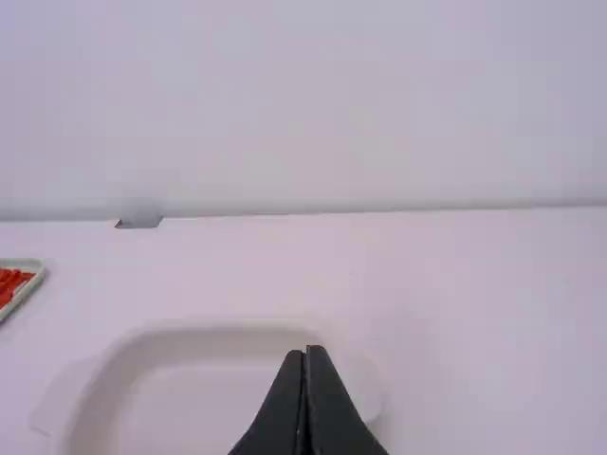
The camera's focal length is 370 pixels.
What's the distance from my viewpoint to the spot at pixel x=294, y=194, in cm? Somewhere near 58.8cm.
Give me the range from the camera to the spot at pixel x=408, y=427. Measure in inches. I'd say 11.0in.
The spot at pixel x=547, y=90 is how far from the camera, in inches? I'd say 20.3in.
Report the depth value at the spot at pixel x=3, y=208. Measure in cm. Estimated at 59.0cm.
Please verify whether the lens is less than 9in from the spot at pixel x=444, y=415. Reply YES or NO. NO
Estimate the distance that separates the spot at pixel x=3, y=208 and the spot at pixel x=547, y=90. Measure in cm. That's roughly 84.3cm.
